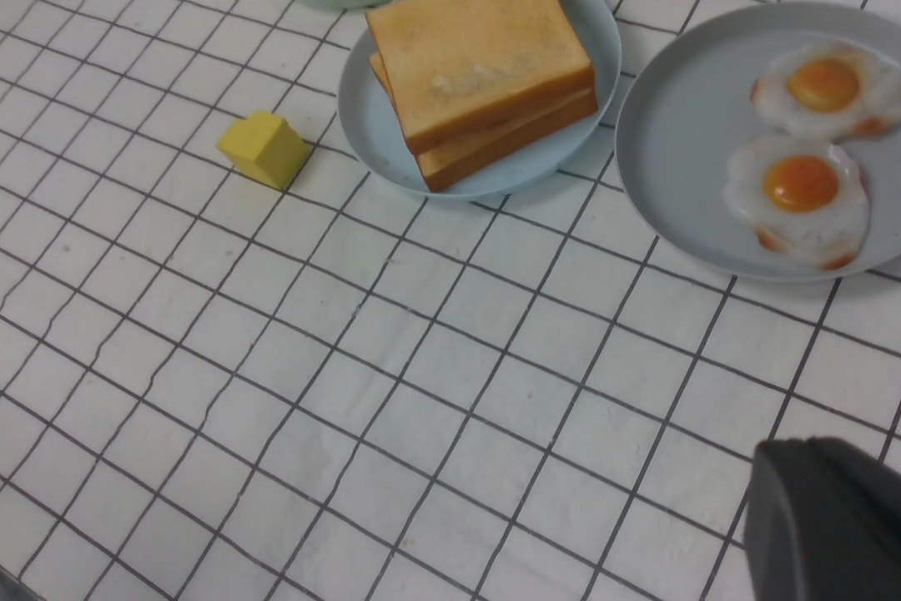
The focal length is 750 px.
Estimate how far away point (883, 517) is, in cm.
8.9
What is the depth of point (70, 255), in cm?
52.8
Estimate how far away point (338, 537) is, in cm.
40.3
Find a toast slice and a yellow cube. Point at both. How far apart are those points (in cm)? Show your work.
Toast slice: at (455, 159), depth ~ 46.5 cm
Yellow cube: at (265, 148), depth ~ 48.4 cm
Gap across the image ~ 12.2 cm
Depth gap = 48.4 - 46.5 = 1.9 cm
Total distance = sqrt(gap across the image**2 + depth gap**2) = sqrt(12.2**2 + 1.9**2) = 12.3 cm
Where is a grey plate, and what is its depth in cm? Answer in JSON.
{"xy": [688, 118], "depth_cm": 45.7}
